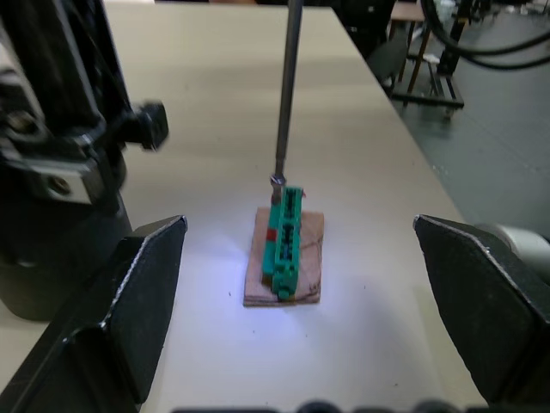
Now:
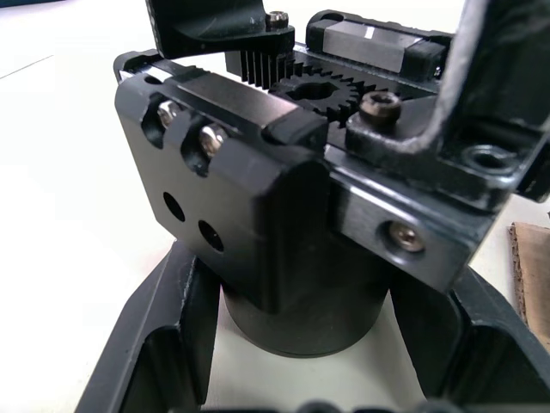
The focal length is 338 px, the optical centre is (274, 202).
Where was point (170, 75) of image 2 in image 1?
out of view
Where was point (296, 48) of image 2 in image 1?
out of view
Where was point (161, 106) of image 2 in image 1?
out of view
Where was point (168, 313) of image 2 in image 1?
on the gripper
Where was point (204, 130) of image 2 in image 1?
out of view
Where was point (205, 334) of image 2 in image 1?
on the gripper
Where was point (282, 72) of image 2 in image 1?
out of view
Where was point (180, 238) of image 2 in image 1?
out of view
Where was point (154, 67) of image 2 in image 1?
out of view
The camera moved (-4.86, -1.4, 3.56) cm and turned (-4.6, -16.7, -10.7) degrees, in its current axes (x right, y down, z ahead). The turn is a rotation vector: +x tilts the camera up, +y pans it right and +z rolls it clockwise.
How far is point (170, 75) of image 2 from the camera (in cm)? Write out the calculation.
In image 1: out of view, so can't triangulate
Depth by eye ≈ 6.2 cm
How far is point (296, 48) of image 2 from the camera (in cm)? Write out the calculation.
In image 1: out of view, so can't triangulate
Depth by eye ≈ 7.6 cm
